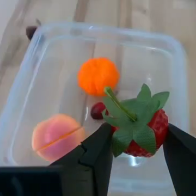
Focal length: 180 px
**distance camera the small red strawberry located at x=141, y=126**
8.3 centimeters

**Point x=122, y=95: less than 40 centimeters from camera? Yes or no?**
yes

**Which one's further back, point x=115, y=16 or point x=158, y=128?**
point x=115, y=16

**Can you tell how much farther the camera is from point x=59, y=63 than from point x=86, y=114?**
3.5 centimeters

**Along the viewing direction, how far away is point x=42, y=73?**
26.4 centimeters

